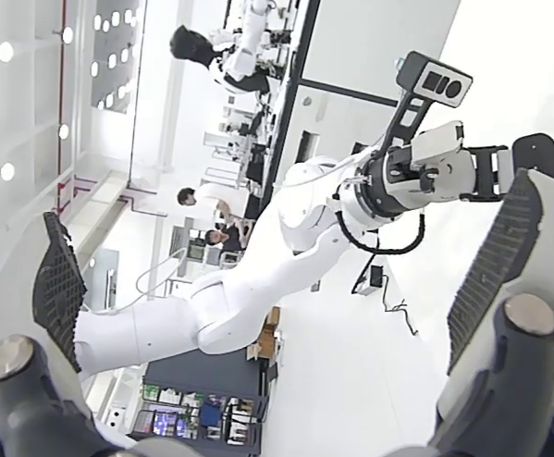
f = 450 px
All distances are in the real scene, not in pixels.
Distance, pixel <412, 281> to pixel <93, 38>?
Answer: 6.66 m
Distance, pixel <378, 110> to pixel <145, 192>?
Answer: 5.79 m
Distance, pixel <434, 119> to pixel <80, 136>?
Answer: 6.57 m
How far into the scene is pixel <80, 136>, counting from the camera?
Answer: 6.36 m
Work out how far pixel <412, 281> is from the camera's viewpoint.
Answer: 0.69 m
